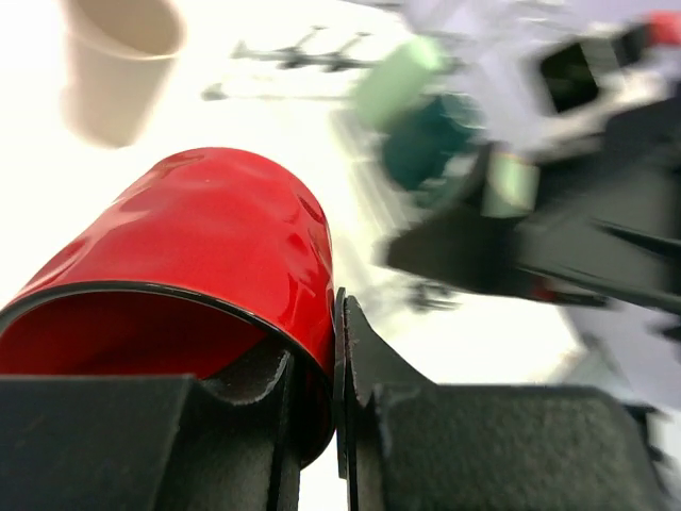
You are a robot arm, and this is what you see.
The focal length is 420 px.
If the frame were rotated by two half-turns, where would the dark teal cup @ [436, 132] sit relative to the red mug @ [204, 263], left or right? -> right
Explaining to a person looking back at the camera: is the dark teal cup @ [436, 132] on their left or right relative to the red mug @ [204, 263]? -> left
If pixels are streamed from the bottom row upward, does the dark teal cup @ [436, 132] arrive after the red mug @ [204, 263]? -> yes
